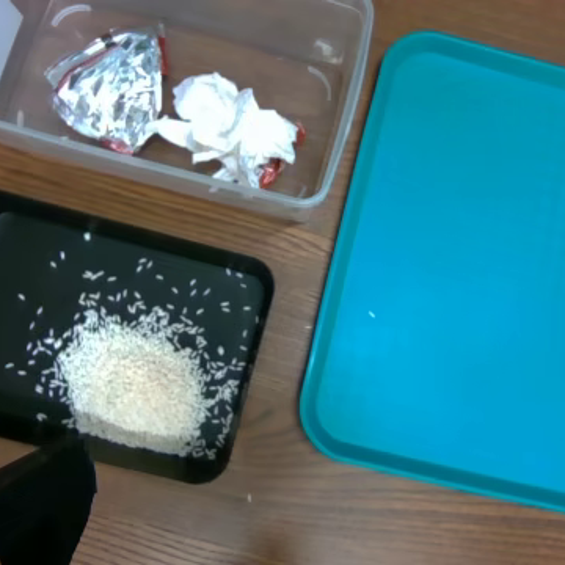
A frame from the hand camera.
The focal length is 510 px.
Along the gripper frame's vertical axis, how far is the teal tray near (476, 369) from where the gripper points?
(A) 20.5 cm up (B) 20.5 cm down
B
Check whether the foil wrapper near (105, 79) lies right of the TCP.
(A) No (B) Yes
A
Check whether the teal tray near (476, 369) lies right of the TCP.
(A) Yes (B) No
A
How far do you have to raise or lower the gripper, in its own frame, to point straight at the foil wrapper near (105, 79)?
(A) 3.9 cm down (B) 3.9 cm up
B
